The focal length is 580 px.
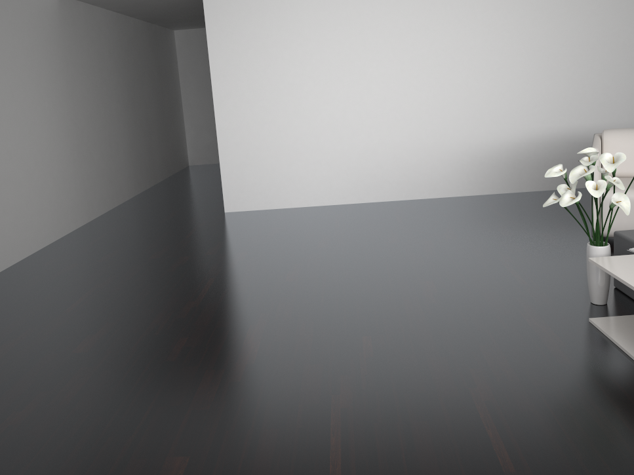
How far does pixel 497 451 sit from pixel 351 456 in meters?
0.47

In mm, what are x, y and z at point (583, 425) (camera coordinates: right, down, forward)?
(906, 635, 2055)

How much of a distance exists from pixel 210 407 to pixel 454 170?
398cm

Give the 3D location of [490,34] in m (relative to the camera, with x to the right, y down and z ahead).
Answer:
(1.65, -1.92, 5.30)

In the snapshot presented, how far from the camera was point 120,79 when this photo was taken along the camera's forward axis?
6849 mm

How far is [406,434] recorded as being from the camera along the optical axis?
2.09 meters

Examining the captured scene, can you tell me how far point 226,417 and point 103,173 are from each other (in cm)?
471

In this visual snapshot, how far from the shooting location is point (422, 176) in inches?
224

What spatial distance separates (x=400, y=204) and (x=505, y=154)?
1156mm

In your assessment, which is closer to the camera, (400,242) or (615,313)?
(615,313)

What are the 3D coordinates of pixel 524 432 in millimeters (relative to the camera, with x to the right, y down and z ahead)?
(701, 655, 2044)

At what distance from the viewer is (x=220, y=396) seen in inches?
95.7

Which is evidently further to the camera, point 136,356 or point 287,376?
point 136,356

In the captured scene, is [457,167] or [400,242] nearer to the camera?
[400,242]

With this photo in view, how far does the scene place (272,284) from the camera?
3.68 meters

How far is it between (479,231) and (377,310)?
167cm

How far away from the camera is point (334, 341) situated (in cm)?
283

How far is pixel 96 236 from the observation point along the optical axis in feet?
17.3

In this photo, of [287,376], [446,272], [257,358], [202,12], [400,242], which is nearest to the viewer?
[287,376]

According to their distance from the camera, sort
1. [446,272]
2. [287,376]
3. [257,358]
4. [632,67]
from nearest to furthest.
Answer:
[287,376] → [257,358] → [446,272] → [632,67]

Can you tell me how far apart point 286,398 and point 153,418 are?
20.4 inches

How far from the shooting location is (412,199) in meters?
5.76

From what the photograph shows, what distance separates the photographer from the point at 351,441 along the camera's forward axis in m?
2.07
